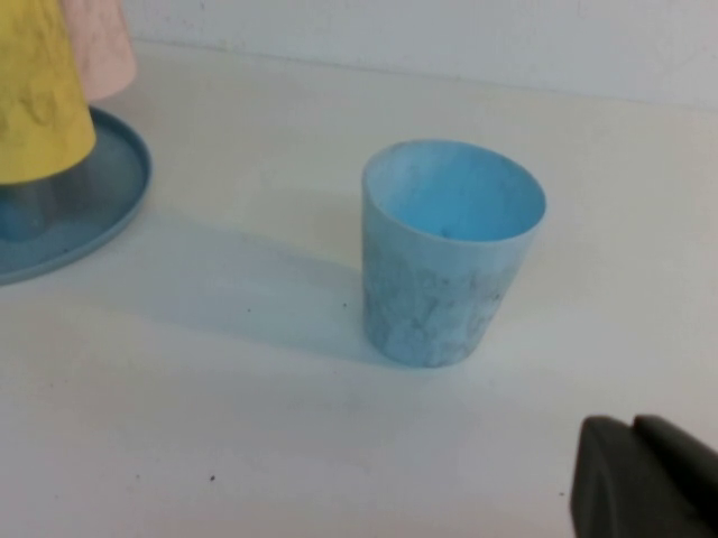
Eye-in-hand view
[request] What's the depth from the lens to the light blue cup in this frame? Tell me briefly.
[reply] Close to 259 mm.
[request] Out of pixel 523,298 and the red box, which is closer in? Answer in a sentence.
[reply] I don't see the red box anywhere in the frame.
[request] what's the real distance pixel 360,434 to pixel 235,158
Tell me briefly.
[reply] Approximately 223 mm.
